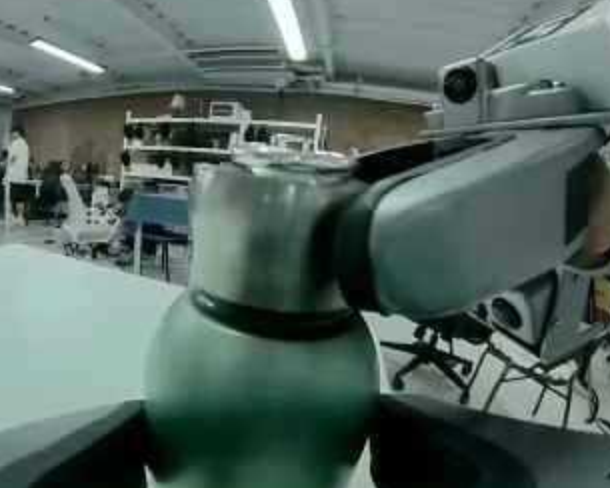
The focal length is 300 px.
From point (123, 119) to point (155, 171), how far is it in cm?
117.7

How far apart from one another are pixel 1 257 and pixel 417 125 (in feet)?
15.228

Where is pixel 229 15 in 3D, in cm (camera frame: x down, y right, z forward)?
(-260.0, -76.8, 287.7)

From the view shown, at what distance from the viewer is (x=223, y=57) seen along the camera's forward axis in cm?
366.7

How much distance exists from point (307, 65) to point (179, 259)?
3063mm

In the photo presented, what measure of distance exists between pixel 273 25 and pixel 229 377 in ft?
13.077

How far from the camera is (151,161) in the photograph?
4141mm

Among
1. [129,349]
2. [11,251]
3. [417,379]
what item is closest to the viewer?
[129,349]

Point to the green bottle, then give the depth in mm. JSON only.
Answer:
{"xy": [253, 437], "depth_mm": 74}

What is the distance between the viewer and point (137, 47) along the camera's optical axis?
3.466 m

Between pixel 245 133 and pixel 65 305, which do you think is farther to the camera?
pixel 245 133

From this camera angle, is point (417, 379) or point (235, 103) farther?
point (235, 103)

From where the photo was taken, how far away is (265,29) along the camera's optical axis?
3.185m

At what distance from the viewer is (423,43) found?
3089 millimetres

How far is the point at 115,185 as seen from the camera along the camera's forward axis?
419.3 centimetres

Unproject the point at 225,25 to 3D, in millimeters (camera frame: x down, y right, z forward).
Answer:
(-2640, -870, 3088)

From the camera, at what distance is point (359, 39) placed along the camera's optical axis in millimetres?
3236

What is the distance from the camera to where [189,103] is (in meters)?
4.123
